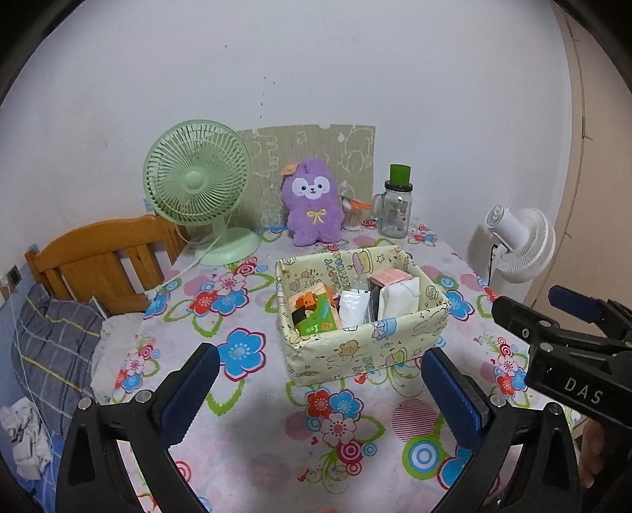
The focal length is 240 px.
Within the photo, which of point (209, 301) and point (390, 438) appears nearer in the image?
point (390, 438)

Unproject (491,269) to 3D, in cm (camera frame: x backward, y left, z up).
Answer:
(-70.6, -61.4, 2.2)

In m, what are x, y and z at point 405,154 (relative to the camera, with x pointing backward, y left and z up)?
(-0.613, -0.250, 0.352)

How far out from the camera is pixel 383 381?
0.284 m

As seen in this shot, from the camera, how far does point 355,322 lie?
0.940ft

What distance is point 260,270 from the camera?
0.499m

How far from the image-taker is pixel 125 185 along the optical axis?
1.702ft

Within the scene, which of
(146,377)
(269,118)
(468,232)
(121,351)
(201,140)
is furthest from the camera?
(468,232)

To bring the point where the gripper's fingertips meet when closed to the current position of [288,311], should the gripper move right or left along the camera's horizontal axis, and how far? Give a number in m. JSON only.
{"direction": "left", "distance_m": 0.035}

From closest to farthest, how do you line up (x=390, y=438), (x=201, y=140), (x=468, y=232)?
(x=390, y=438), (x=201, y=140), (x=468, y=232)

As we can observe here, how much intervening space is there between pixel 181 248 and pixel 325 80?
2.009ft

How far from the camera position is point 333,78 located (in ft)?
1.540

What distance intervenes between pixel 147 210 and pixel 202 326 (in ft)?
1.566

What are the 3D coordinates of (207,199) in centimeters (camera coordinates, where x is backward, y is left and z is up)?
(-40.3, 20.7, 14.3)

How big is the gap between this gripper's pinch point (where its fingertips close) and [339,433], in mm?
175

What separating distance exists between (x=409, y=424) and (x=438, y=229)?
0.704 m

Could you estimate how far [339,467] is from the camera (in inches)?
7.76

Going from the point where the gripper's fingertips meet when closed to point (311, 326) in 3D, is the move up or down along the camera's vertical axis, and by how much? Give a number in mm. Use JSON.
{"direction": "down", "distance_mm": 25}

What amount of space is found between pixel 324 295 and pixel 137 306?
2.605 ft

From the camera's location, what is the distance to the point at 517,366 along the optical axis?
265 mm

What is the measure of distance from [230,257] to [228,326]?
21.1 centimetres

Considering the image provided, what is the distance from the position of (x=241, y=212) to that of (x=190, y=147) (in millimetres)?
312

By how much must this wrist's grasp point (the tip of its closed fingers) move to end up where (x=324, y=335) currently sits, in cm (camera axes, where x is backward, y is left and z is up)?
(-9.8, -0.6, -2.2)

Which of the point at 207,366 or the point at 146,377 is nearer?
the point at 207,366

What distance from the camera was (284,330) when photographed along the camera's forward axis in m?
0.236

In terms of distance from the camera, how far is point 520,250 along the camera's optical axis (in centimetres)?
60.4

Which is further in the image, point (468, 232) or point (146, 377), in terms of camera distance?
point (468, 232)
